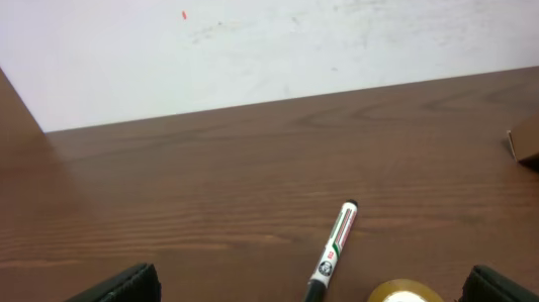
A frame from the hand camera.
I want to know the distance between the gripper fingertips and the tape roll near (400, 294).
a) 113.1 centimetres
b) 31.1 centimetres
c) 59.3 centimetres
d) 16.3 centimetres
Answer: d
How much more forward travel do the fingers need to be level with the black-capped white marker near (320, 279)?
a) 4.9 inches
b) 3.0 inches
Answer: a
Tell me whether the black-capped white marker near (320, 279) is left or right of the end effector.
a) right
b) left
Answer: a
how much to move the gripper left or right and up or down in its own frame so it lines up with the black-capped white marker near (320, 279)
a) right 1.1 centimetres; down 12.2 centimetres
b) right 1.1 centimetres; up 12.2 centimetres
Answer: a
